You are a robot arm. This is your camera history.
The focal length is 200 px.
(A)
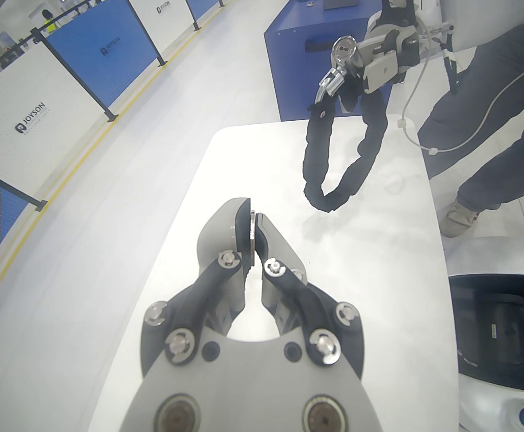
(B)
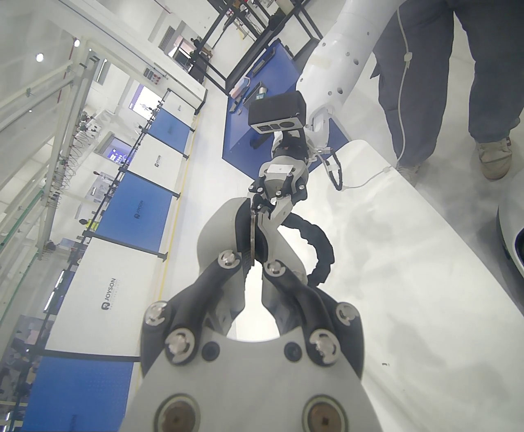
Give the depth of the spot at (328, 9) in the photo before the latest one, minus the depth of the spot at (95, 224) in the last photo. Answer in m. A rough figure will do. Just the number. -2.2
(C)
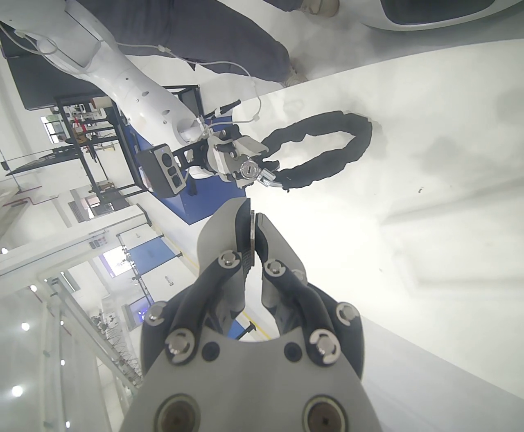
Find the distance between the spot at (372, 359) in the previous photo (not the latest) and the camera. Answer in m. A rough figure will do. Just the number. 0.3
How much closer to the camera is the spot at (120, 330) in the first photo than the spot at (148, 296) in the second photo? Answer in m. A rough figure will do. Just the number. 1.7
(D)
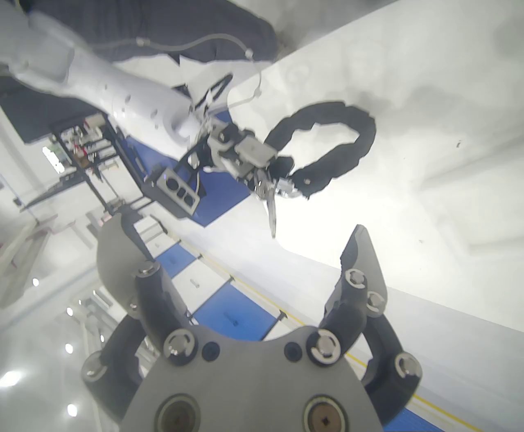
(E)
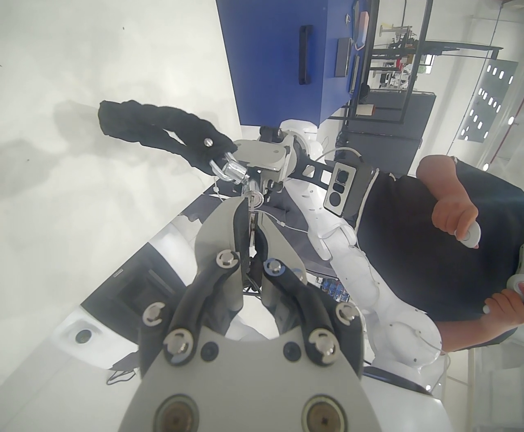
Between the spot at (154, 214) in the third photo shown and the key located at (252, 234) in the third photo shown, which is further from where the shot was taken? spot at (154, 214) in the third photo shown
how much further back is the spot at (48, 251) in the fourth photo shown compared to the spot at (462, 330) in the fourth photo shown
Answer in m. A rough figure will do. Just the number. 4.4
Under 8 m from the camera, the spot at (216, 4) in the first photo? Yes.
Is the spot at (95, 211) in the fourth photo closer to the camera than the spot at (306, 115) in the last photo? No.
